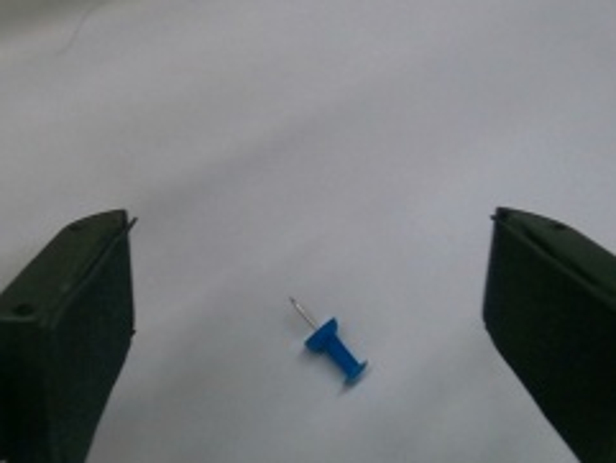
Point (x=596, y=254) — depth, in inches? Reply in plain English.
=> Approximately 3.4in.
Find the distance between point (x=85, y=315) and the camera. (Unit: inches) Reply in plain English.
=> It's 2.9in away.
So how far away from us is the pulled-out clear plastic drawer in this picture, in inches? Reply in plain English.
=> I'd need a view that shows the pulled-out clear plastic drawer, and this one doesn't.
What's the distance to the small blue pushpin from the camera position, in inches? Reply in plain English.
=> The small blue pushpin sits about 5.0in away.
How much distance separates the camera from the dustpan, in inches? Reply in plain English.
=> I'd need a view that shows the dustpan, and this one doesn't.
